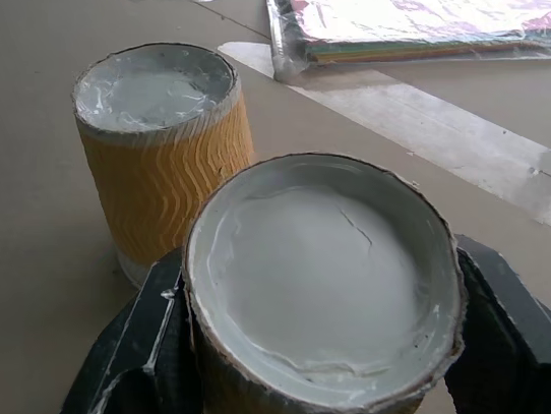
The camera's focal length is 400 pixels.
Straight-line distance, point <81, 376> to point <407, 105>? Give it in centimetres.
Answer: ~24.9 centimetres.
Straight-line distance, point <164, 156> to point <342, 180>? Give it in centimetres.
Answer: ~6.0 centimetres.
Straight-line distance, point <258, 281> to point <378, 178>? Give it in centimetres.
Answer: ~3.3 centimetres.
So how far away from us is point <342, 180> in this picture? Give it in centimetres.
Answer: ~8.5 centimetres.
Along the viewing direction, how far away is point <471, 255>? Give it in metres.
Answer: ~0.075 metres.
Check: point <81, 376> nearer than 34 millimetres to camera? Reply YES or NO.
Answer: NO.
